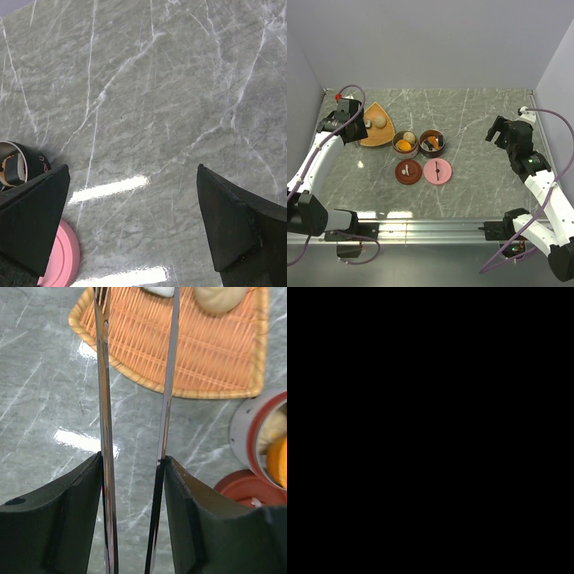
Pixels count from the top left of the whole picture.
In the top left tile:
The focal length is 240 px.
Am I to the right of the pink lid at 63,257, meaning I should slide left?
Yes
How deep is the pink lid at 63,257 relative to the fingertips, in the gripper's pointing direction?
0.3 in
